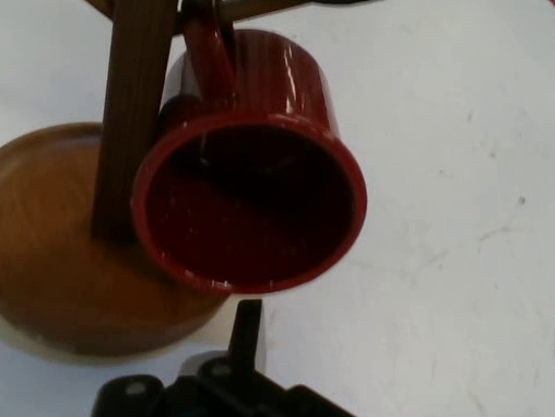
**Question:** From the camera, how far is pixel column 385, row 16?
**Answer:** Close to 0.639 meters.

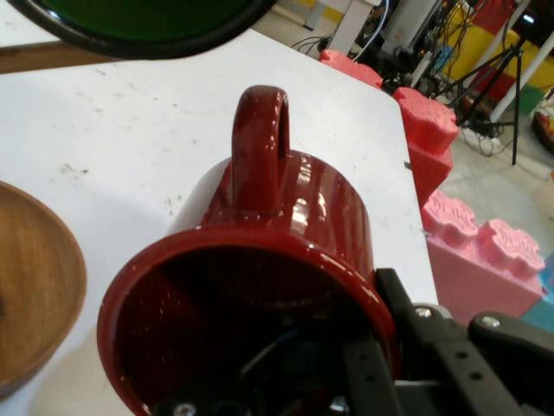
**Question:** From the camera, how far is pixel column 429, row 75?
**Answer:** Close to 2.248 meters.

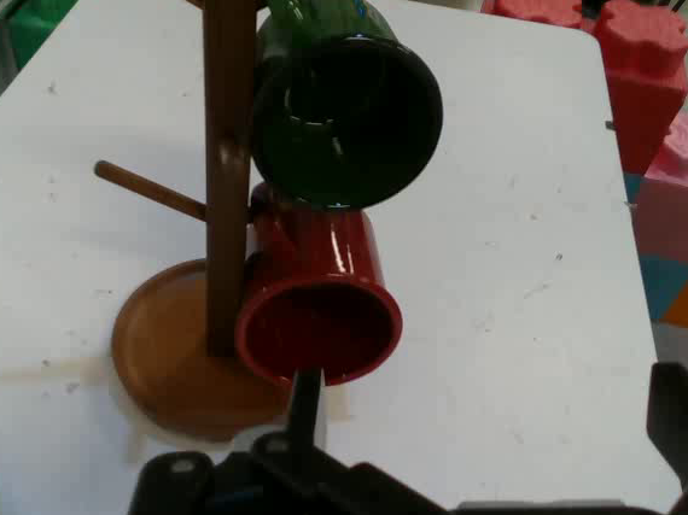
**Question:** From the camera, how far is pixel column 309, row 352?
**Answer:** Close to 0.473 meters.

